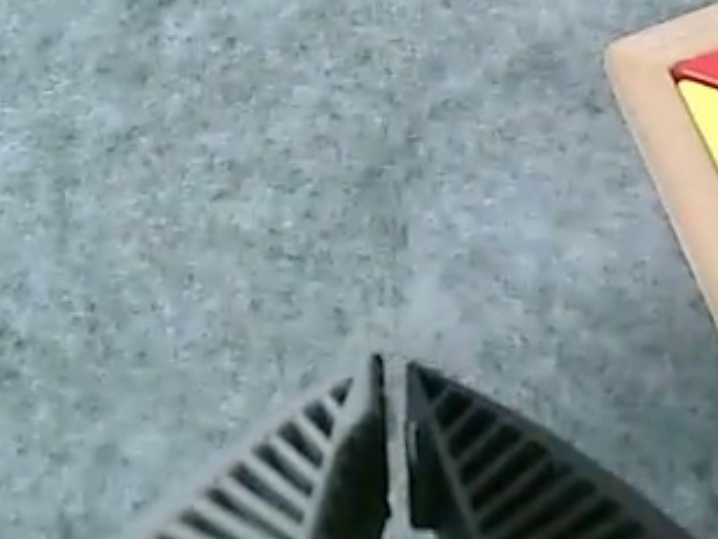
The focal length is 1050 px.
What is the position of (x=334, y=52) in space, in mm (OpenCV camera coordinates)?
(-5, -46, 224)

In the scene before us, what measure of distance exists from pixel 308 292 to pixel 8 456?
63 millimetres

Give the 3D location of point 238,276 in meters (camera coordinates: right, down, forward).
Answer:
(-0.023, 0.001, 0.211)

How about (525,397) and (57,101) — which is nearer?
(525,397)

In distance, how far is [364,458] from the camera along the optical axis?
0.383 feet

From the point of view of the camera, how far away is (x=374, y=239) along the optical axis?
0.206 meters

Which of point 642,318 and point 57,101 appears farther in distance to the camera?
point 57,101

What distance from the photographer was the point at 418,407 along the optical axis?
123 mm

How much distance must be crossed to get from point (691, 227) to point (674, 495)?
46 millimetres

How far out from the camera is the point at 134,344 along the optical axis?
0.695 feet

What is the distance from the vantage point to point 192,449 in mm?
201

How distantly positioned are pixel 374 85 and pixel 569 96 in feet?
0.135

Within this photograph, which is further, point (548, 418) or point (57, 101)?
point (57, 101)

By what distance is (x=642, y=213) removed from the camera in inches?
7.61

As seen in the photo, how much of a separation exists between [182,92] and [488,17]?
6.7 cm

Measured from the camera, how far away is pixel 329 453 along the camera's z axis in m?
0.110

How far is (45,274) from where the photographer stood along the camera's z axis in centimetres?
22.2

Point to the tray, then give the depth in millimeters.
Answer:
(698,187), 182 millimeters
